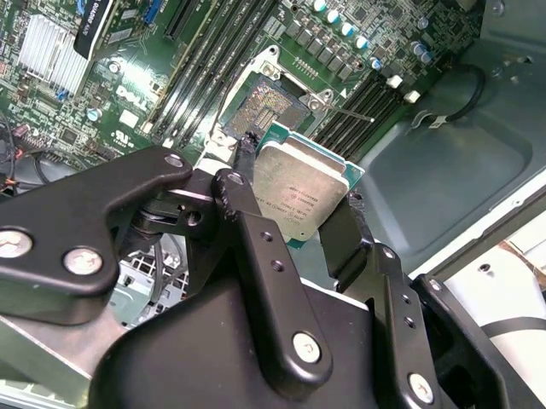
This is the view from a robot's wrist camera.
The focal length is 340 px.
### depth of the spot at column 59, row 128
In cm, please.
28.8 cm

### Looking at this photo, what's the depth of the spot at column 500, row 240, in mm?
166 mm

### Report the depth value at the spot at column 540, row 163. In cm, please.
16.2 cm

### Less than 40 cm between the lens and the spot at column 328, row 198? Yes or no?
yes

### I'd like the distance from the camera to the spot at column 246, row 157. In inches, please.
5.5 in

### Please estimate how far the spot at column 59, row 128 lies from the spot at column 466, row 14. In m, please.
0.337 m

